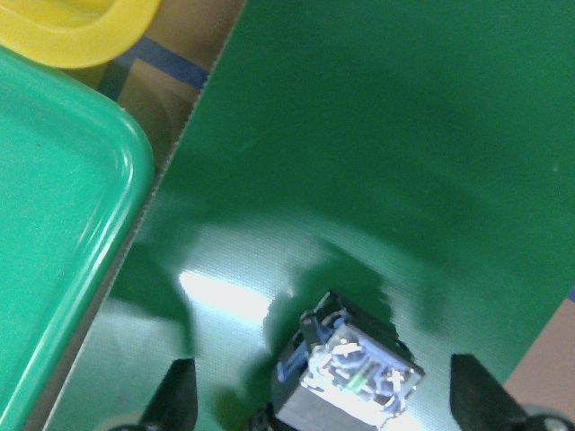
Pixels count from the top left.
### How far away does point (123,379) sit from the point where this was shot?
Roughly 15.3 cm

### Along the viewing direction, how far away is point (338,403)?
Roughly 13.6 cm

### Distance of point (126,264) from camera < 20 cm? (Y/N)
Y

### Are the camera and point (240,132) separated by more than 7 cm? (Y/N)
Y

### Find out if point (321,259) is farther than 28 cm from the camera
(Y/N)
N

### How much distance separates the camera from point (184,34)?
Roughly 18.7 cm

### So how far is point (240,132) from point (59,287)?
Roughly 13.5 cm

### Let me know the depth of point (59,287).
Roughly 20.5 cm

